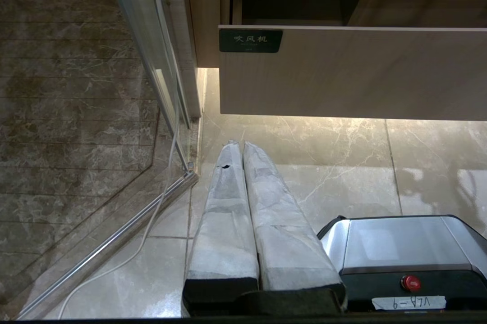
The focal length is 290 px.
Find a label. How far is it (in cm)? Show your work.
Location: (416, 302)
Endpoints: (373, 304), (445, 301)
Apparent size = sqrt((445 - 373)^2 + (304 - 301)^2) = 72 px
Actual size ≈ 12.1 cm
Distance from the camera = focal length * actual size / apparent size = 290 * 12.1 / 72 = 48.7 cm
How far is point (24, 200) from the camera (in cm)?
78.3
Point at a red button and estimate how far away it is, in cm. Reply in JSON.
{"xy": [410, 281], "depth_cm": 48.8}
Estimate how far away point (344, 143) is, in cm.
83.4
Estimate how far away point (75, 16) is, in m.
1.024
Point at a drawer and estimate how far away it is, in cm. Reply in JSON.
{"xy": [410, 72], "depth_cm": 47.6}
